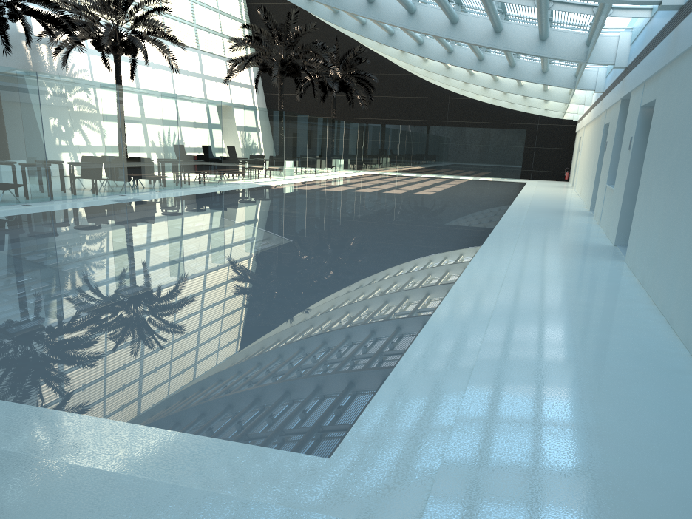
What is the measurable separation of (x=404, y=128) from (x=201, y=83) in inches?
458

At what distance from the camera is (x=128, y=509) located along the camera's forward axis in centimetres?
256

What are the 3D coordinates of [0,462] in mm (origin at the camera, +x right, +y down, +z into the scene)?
(-1636, 946, 2914)

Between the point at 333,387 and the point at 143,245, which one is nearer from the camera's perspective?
the point at 333,387

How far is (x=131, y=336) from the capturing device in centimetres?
517

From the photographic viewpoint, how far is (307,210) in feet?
52.3

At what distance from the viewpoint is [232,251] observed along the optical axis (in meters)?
9.49

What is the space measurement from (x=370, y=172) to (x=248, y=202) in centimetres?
2286

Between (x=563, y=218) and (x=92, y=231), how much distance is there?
10.9 metres

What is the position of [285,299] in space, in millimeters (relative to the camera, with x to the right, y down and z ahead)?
(-627, 412, 6661)

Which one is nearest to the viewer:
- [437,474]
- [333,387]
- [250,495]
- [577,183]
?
[250,495]

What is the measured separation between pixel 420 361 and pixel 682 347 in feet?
7.69

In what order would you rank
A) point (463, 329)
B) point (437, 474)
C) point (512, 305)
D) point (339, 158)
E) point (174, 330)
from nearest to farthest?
point (437, 474)
point (174, 330)
point (463, 329)
point (512, 305)
point (339, 158)

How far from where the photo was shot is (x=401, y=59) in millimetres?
27528

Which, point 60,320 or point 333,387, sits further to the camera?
point 60,320

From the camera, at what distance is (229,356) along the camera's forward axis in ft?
15.6

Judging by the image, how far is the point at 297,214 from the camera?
14867 mm

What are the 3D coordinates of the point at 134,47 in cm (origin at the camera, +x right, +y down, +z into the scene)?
(-735, -720, 2405)

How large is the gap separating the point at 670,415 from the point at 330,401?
2.10m

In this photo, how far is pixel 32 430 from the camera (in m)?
3.33

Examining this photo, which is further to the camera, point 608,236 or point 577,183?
point 577,183

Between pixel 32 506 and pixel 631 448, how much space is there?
2.98 meters

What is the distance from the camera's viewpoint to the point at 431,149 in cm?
3896
